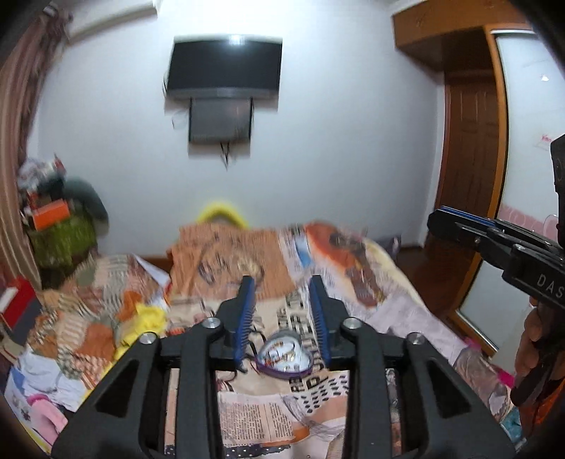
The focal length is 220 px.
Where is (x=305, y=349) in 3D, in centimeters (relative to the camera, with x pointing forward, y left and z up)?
(35.3, -4.1, -22.4)

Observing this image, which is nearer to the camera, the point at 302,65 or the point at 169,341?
the point at 169,341

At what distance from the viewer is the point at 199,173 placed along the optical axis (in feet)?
4.405

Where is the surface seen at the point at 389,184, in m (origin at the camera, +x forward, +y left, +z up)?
(1.759, -0.960, 0.388)

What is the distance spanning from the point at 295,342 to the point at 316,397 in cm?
12.3

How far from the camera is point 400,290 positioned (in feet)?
1.909

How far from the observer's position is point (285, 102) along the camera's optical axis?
1306 millimetres

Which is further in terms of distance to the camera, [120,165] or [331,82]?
[331,82]

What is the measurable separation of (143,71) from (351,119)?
157.9cm

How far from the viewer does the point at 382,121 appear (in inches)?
59.76

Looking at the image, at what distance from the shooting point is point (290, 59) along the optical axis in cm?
118.3

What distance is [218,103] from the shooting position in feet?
3.757

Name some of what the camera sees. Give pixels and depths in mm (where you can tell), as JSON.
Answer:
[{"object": "heart-shaped jewelry box", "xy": [284, 359], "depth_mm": 335}, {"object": "wooden wardrobe", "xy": [470, 142]}, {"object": "patterned bedspread", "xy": [371, 283], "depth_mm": 662}, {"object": "black cord", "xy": [254, 347]}, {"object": "TV", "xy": [224, 68], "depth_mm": 1061}]

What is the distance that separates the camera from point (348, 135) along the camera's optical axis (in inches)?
59.06

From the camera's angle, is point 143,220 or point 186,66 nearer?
point 186,66

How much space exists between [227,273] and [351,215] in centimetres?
138.0

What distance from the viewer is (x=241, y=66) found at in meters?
1.082

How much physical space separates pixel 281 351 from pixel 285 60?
5.305ft
